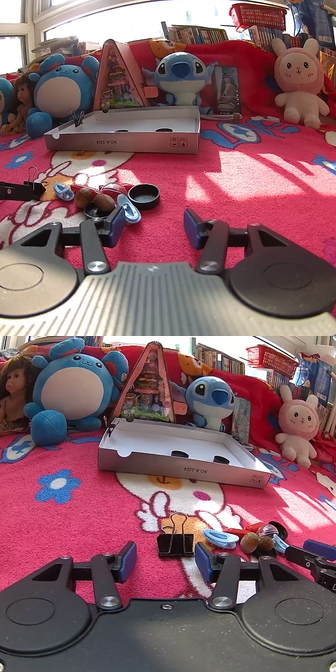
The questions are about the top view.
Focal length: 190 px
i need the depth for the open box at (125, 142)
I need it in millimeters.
approximately 308 millimetres

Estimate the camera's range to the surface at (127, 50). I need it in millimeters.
approximately 497 millimetres

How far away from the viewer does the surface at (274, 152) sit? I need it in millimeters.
approximately 292 millimetres

